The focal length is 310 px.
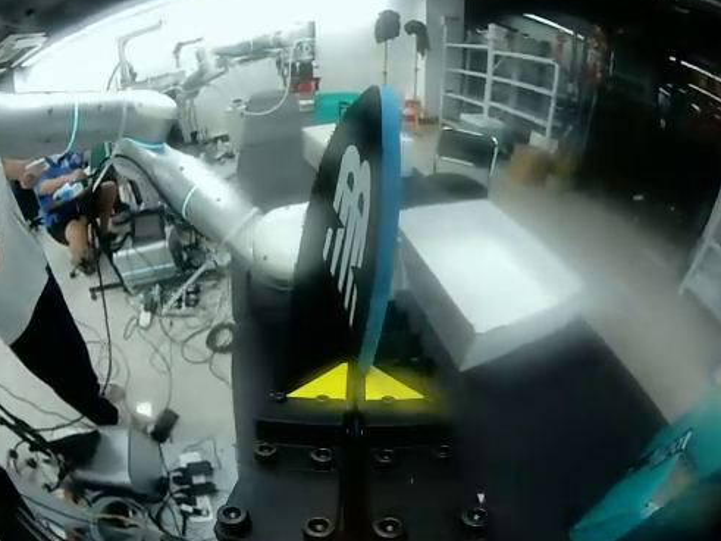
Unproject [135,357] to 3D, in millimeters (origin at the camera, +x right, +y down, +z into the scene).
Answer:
(-1216, 498, 1317)

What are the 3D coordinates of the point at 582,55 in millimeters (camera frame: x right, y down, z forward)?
(2070, -1939, 1779)

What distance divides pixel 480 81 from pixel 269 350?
4746mm

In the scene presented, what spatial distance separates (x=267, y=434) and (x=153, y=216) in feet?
6.459

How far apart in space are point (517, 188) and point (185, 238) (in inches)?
119.53

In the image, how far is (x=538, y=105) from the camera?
2867mm

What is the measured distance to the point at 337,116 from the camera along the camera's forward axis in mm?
1539

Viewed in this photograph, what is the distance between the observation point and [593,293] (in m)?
1.637

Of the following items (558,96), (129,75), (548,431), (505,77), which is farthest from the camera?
(505,77)

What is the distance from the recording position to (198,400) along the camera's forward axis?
3.885 feet

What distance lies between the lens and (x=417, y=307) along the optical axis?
1.978ft

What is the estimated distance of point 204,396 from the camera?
121.0 centimetres

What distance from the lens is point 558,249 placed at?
2.012 m

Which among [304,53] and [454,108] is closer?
[304,53]

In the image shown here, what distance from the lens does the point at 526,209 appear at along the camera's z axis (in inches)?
97.67

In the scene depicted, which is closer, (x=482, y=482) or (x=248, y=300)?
(x=482, y=482)

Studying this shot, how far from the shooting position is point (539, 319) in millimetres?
467

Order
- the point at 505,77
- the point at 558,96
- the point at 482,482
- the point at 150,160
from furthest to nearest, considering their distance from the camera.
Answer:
the point at 505,77
the point at 558,96
the point at 150,160
the point at 482,482

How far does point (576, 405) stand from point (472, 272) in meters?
0.316

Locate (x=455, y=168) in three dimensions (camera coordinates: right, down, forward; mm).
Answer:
(529, -558, 1589)

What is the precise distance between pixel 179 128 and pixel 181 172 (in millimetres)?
3249

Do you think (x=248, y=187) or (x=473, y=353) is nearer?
(x=473, y=353)

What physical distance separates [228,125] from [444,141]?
3.213 metres
